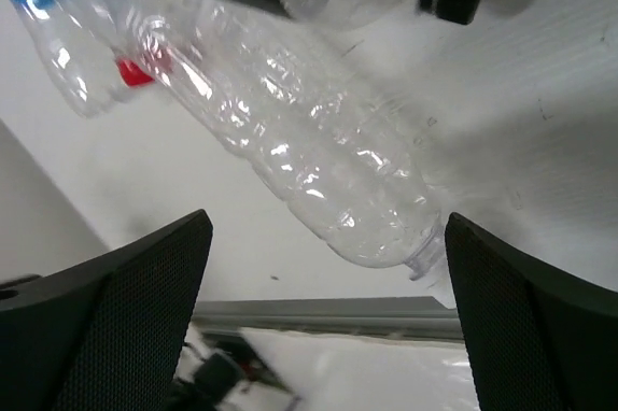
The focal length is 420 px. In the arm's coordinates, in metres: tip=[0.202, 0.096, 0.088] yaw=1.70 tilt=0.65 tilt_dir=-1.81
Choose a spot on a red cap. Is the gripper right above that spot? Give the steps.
Red cap: at (132, 74)
Spot straight below the gripper: (428, 123)
Error right in the picture ≈ -0.177 m
Error up in the picture ≈ -0.008 m (measured in the arm's xy plane; from this camera angle, the point appears above the landing spot)
Picture right, in the arm's axes = (cos(yaw), sin(yaw)) = (cos(1.70), sin(1.70)) = (-0.129, 0.992)
Picture up, in the arm's axes = (-sin(yaw), cos(yaw)) = (-0.992, -0.129)
Move = error right × picture right + error up × picture up = -0.177 × (-0.129, 0.992) + (-0.008) × (-0.992, -0.129) = (0.031, -0.175) m
Target = tip + move = (0.202, 0.096) + (0.031, -0.175) = (0.233, -0.079) m
Length of the move = √(0.031² + (-0.175)²) = 0.178 m
Lined up (within 0.02 m)? 0.178 ≥ 0.02, so no
